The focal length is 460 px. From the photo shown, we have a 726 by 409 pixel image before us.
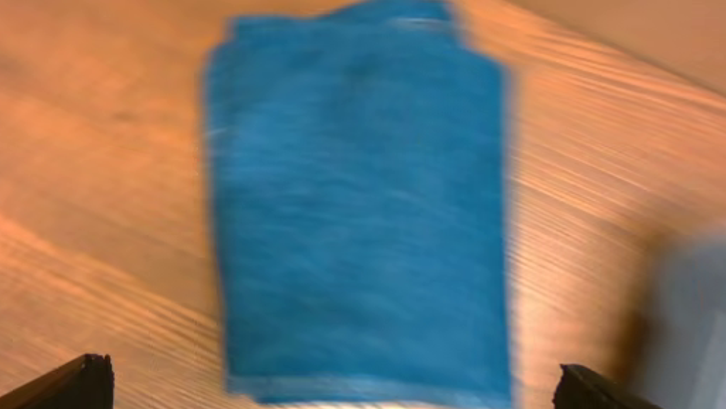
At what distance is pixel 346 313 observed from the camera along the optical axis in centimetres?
33.7

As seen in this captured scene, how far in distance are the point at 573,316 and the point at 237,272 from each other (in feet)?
0.949

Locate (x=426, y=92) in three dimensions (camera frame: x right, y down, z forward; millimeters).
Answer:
(53, -94, 396)

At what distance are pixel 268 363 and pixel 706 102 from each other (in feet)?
1.592

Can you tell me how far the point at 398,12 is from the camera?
1.424 ft

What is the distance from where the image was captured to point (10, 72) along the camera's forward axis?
399mm

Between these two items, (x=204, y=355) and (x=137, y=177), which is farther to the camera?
(x=137, y=177)

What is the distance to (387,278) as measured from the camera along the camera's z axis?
347 mm

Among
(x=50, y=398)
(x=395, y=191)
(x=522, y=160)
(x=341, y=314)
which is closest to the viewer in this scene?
(x=50, y=398)

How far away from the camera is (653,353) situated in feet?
1.333

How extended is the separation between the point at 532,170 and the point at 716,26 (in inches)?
7.37

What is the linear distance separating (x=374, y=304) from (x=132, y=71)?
305mm

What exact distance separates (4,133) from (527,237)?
1.551 feet

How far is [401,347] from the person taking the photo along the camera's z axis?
0.337 m

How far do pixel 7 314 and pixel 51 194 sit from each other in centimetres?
10.4

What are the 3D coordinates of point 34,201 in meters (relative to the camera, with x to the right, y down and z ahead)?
(-0.281, -0.003, 0.373)

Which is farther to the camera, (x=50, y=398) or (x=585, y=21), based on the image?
(x=585, y=21)

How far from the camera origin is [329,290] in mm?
341

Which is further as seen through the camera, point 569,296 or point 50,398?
point 569,296

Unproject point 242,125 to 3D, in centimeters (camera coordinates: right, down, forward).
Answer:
(-10.0, -6.5, 37.5)

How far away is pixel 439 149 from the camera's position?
0.385 meters

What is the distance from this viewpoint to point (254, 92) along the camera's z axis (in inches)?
15.11

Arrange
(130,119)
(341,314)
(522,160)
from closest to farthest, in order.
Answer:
1. (341,314)
2. (130,119)
3. (522,160)
